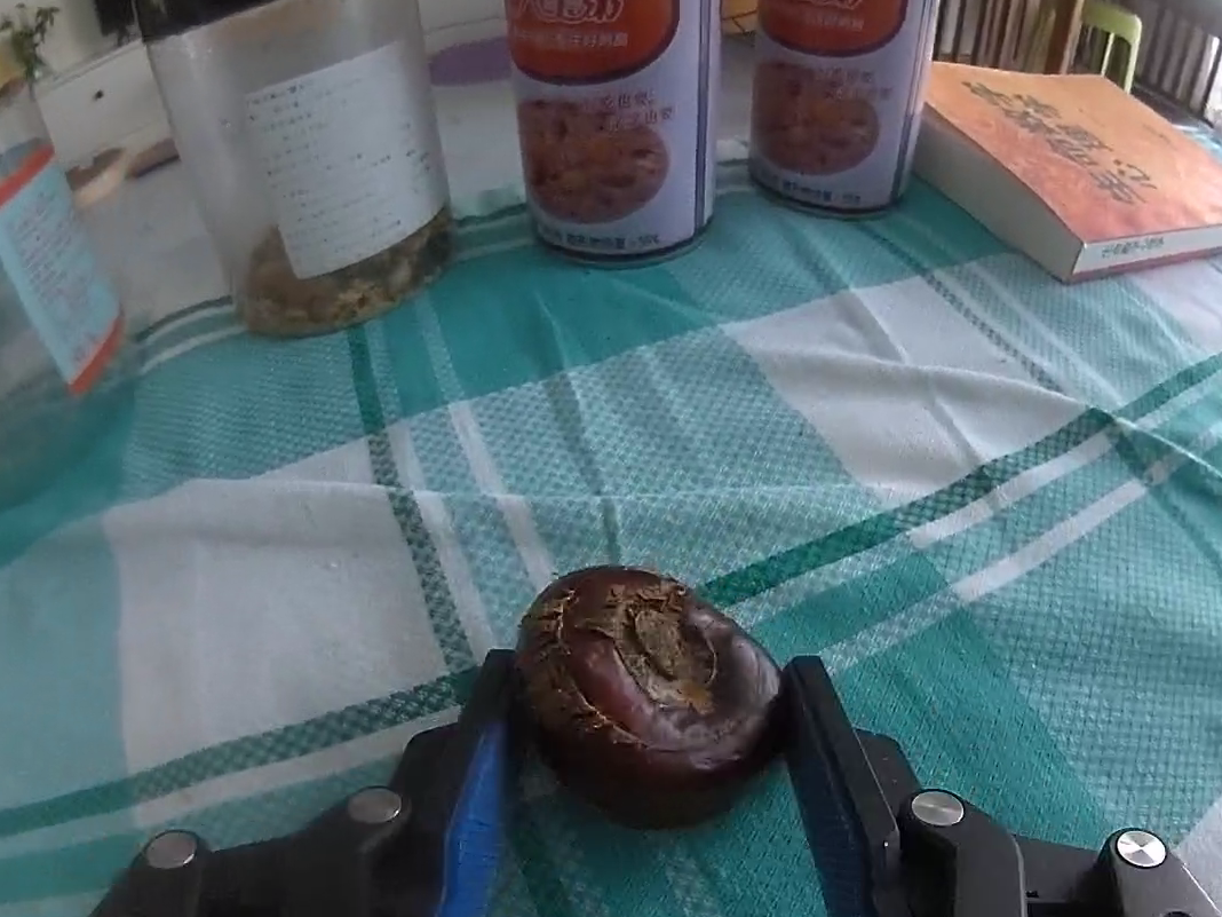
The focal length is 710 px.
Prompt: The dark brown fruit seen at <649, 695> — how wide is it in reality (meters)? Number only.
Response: 0.044

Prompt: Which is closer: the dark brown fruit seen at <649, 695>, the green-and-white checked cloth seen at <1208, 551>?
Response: dark brown fruit

